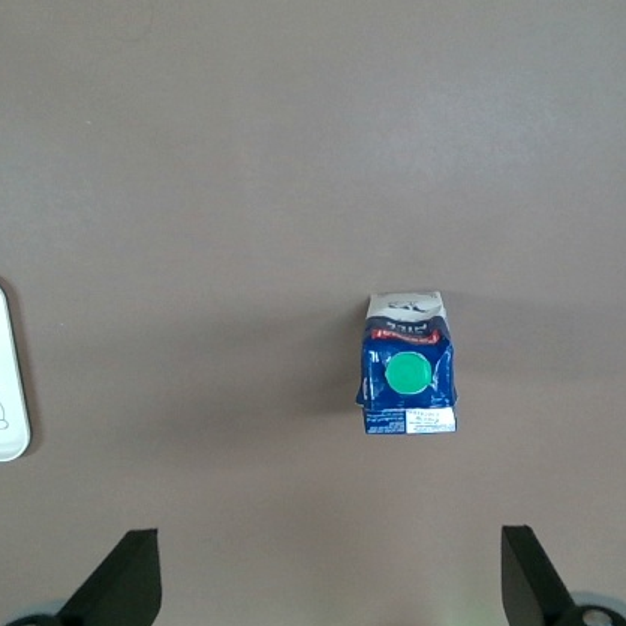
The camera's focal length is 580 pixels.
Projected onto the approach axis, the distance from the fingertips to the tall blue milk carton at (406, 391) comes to 27 centimeters.
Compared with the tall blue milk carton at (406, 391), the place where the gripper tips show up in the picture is lower.
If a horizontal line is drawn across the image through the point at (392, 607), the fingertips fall above it.
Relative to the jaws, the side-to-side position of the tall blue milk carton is 4 centimeters right.
